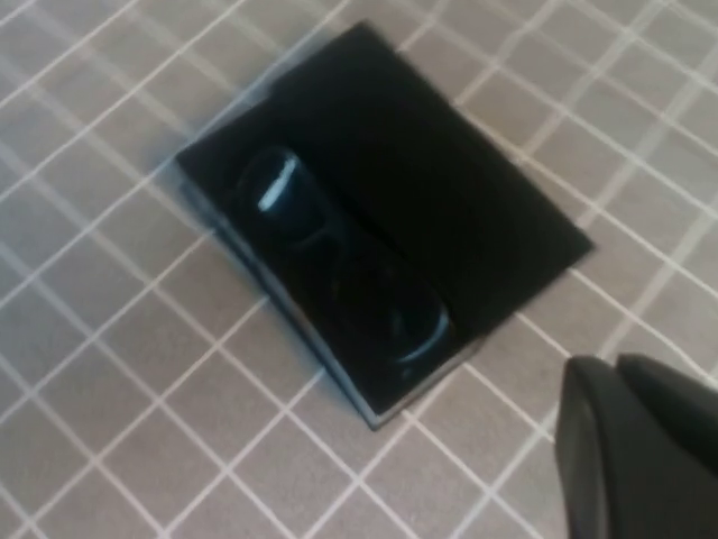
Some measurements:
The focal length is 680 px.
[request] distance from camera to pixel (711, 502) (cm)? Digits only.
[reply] 7.4
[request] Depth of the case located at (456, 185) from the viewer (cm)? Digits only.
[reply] 33.2
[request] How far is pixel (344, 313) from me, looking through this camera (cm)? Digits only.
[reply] 31.2
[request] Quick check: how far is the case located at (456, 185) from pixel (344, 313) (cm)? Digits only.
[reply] 8.4
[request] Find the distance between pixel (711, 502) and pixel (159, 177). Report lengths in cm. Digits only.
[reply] 34.5
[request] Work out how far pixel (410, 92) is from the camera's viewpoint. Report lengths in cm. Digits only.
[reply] 35.4
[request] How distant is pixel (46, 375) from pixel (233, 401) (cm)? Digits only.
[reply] 9.3
